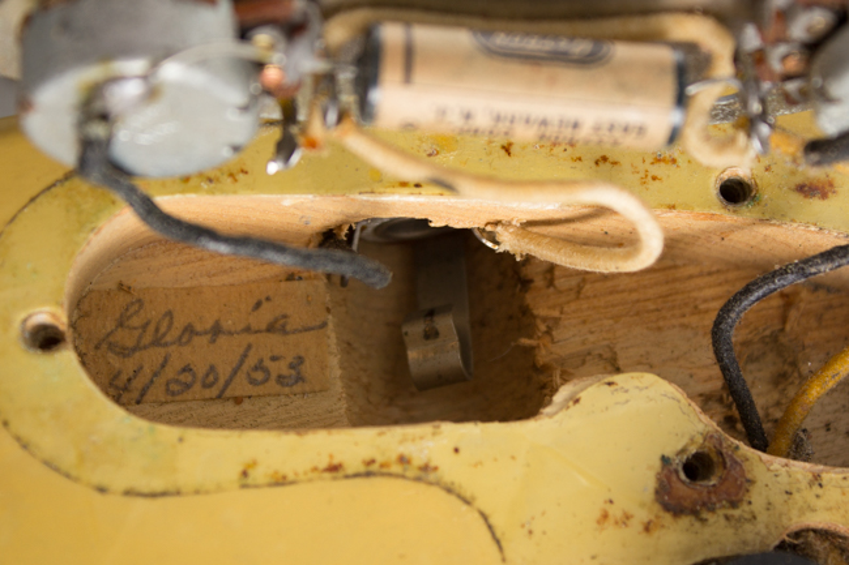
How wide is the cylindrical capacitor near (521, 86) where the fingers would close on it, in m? ~0.010 m.
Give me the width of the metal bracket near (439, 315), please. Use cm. ~0.9 cm.
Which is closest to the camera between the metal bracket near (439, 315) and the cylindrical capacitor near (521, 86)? The cylindrical capacitor.
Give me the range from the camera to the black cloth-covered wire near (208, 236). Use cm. ~11.2 cm.
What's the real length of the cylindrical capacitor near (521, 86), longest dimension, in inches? ~1.3 in.
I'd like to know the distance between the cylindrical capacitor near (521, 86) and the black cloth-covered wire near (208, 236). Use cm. ~3.5 cm.
